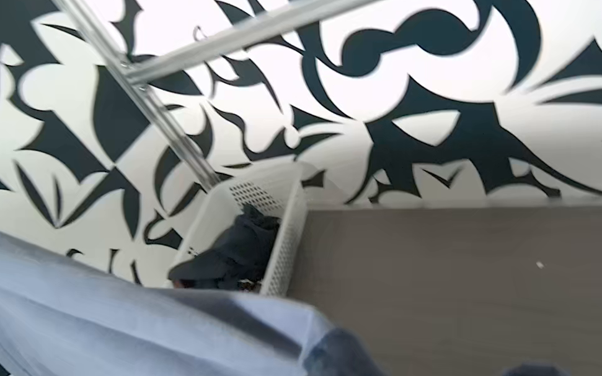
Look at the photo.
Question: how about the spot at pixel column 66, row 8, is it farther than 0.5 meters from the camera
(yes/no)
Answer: yes

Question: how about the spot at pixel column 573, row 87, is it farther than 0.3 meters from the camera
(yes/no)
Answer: yes

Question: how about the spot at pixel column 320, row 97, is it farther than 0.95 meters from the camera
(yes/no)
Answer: no

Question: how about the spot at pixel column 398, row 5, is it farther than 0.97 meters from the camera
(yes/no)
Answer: no

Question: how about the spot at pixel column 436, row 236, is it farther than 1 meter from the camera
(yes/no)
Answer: no

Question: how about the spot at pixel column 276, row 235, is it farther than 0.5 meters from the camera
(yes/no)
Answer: yes

